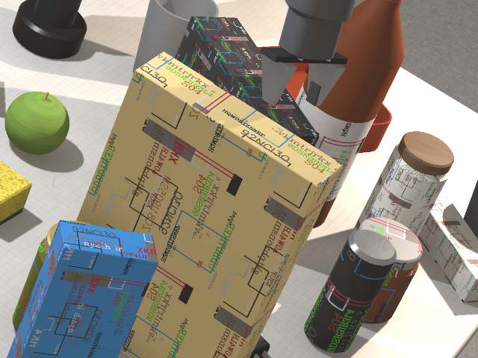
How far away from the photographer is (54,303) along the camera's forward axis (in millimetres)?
1704

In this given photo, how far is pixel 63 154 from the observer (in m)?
2.086

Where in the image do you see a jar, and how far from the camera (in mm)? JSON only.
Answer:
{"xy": [410, 181], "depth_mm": 2069}

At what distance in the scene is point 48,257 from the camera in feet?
5.608

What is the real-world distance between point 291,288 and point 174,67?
0.383m

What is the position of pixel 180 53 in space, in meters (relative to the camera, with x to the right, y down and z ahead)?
(-0.067, -0.143, 2.143)

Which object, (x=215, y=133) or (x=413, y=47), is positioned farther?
(x=413, y=47)

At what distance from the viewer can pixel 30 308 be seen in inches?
68.37

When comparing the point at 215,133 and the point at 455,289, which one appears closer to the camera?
the point at 215,133

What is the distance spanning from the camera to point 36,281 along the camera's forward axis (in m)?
1.733

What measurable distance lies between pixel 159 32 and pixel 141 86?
48.0 cm

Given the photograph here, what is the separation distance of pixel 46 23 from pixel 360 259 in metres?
0.537

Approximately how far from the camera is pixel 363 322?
203.2 cm

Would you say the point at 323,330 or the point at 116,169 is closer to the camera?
the point at 116,169

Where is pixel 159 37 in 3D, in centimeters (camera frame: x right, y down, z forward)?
(-9.3, -16.5, 220.6)

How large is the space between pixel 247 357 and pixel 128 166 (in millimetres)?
232

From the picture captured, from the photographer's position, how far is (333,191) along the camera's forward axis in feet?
6.940

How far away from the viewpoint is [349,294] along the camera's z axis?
1926mm

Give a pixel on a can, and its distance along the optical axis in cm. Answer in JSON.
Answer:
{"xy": [349, 291], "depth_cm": 192.4}
